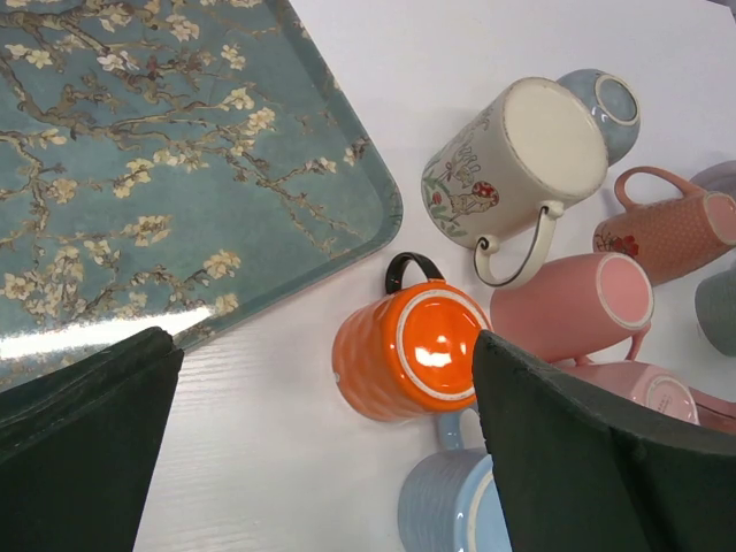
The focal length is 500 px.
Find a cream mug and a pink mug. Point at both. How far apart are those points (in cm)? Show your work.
Cream mug: at (522, 163), depth ≈ 34.5 cm
Pink mug: at (580, 307), depth ≈ 35.7 cm
Offset in the image plane ≈ 11.0 cm
Depth offset = 35.7 − 34.5 = 1.2 cm
Straight-line distance = √(offset in the image plane² + depth offset²) = √(11.0² + 1.2²) = 11.1 cm
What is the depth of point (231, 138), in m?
0.384
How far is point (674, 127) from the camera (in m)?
0.617
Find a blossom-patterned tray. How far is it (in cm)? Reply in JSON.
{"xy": [116, 175], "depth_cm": 34.3}
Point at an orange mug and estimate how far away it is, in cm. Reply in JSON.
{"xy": [407, 338], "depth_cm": 30.4}
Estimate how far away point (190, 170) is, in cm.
36.4
